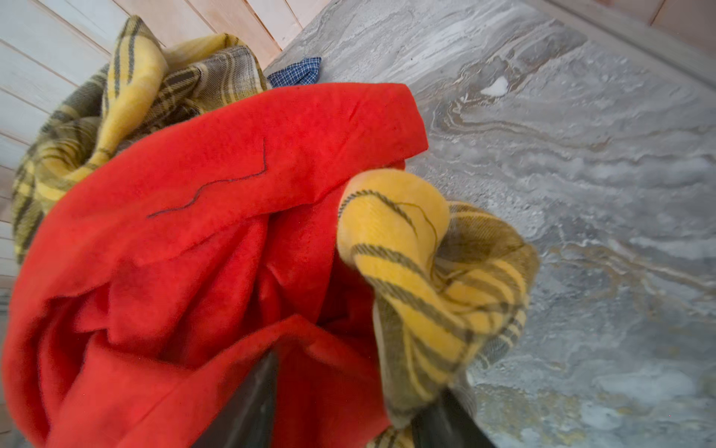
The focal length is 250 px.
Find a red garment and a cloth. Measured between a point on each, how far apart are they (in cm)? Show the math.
Red garment: pixel (155, 299), depth ≈ 9.2 cm
Cloth: pixel (299, 73), depth ≈ 33.7 cm
Offset in the image plane ≈ 21.2 cm
Depth offset = 33.7 − 9.2 = 24.5 cm
Distance = √(offset in the image plane² + depth offset²) = √(21.2² + 24.5²) = 32.4 cm
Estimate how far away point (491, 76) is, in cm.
23.5
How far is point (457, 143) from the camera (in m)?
0.232
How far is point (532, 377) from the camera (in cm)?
16.2
